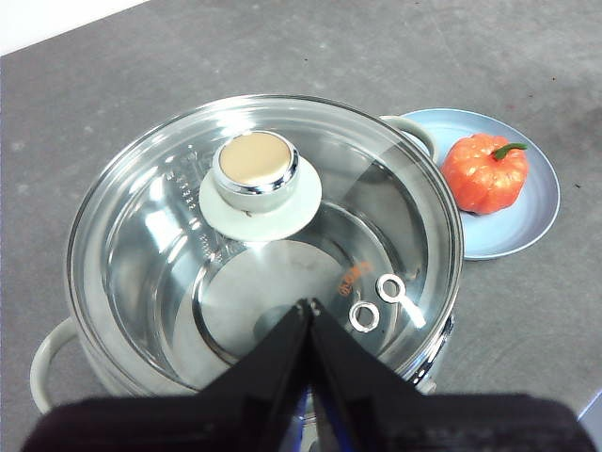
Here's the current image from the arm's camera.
[request] At what distance from the camera does the orange pumpkin appear, in centimetres?
[reply] 40 centimeters
[request] open gripper how much for the orange pumpkin, in centimetres?
[reply] 7 centimeters
[request] I need to know which of the lid and the blue plate is farther from the camera.
[reply] the blue plate
